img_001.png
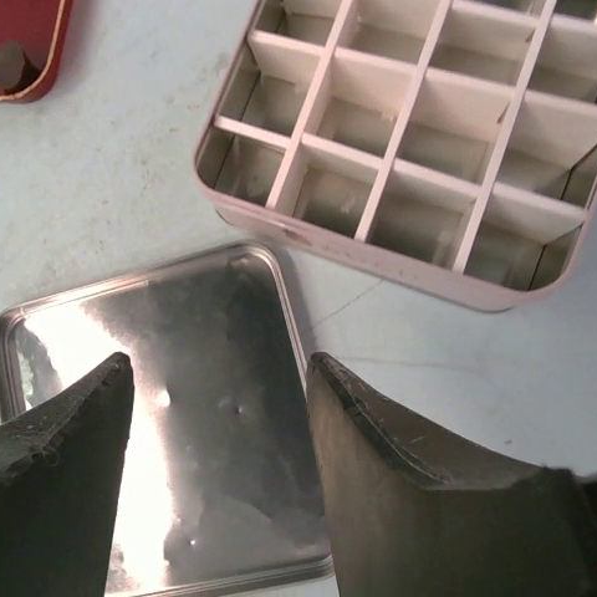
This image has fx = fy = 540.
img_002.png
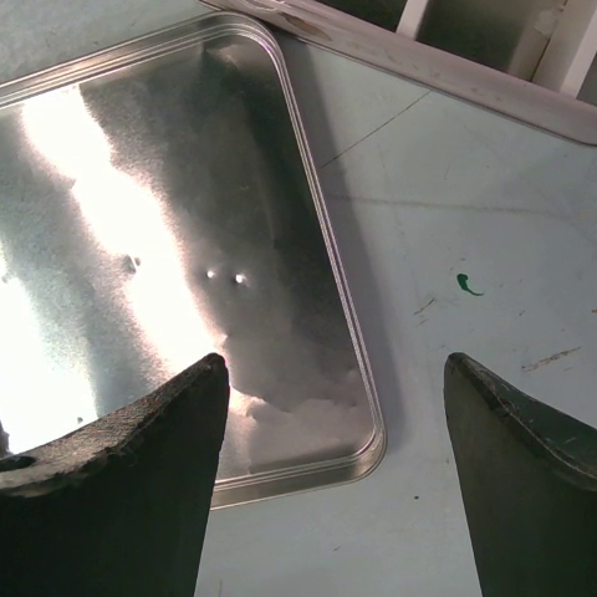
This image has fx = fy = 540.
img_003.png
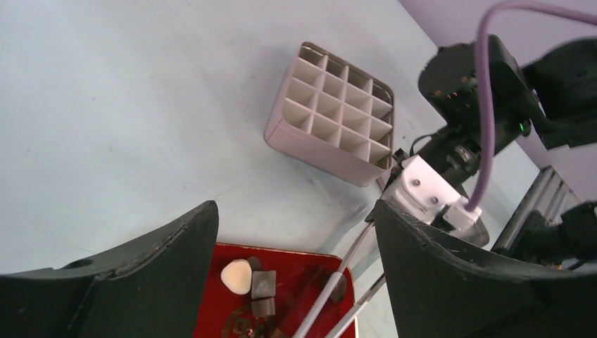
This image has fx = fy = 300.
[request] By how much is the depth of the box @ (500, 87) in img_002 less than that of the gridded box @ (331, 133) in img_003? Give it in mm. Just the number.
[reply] 291
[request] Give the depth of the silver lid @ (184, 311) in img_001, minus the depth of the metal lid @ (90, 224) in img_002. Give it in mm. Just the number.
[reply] 104
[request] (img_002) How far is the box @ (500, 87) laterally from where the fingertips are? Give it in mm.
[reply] 47 right
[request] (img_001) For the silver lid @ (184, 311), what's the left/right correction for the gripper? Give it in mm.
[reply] 20 left
